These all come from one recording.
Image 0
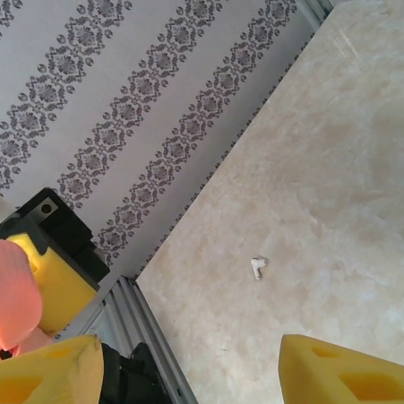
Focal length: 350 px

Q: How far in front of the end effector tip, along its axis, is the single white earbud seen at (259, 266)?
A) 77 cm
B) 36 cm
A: B) 36 cm
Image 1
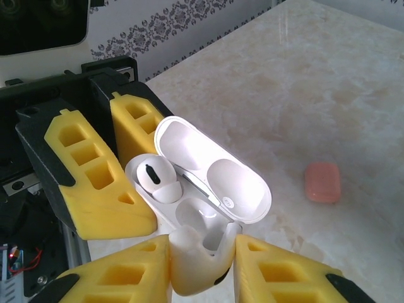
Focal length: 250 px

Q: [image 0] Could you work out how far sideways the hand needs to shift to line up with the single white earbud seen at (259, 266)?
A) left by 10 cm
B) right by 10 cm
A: B) right by 10 cm
